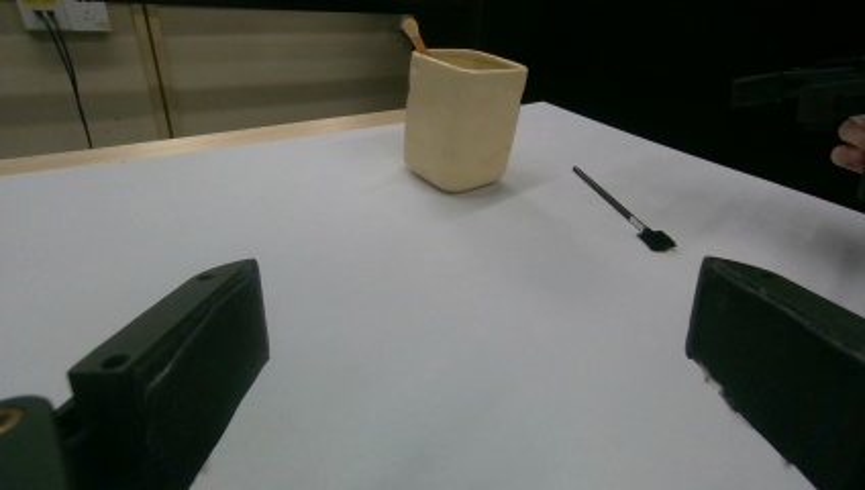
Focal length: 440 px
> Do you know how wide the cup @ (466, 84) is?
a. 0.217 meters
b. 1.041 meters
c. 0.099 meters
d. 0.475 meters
c. 0.099 meters
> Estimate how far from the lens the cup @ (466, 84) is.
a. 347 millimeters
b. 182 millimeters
a. 347 millimeters
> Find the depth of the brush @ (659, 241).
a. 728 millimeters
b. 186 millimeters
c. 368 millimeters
c. 368 millimeters
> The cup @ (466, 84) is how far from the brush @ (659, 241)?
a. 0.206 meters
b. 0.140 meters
a. 0.206 meters
